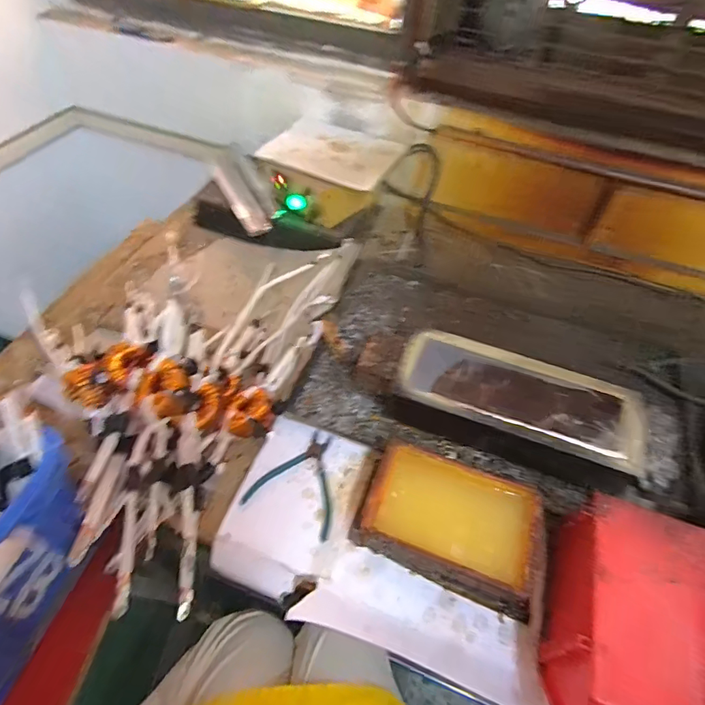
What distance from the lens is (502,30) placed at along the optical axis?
865mm

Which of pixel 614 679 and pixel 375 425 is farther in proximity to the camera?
pixel 375 425

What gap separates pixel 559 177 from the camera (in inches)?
37.39

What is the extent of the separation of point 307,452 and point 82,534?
0.943ft

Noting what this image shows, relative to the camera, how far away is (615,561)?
1.568 feet

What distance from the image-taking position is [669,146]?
2.783 ft

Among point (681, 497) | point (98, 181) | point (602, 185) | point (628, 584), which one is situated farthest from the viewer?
point (98, 181)

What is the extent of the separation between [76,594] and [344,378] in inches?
18.38

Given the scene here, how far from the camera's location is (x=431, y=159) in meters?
0.981

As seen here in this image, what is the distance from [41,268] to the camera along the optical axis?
5.006 ft

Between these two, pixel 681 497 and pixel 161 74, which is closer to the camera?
pixel 681 497

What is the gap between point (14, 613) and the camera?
0.524 metres

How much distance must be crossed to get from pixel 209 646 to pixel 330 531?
249mm

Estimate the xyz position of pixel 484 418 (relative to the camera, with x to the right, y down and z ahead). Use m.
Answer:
(0.182, 0.092, 0.630)

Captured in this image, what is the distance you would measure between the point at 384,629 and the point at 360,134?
916mm

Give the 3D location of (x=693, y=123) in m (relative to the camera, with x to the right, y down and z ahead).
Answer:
(0.613, -0.412, 0.817)

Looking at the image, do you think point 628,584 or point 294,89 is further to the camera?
point 294,89

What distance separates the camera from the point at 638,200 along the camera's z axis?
918 millimetres

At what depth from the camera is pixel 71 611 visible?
1.900 feet

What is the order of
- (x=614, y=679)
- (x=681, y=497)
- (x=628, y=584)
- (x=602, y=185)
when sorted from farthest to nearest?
(x=602, y=185) > (x=681, y=497) > (x=628, y=584) > (x=614, y=679)

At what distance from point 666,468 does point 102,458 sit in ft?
2.352

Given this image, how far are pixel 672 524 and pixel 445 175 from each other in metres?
0.776

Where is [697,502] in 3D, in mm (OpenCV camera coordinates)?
(483, 211, 637)
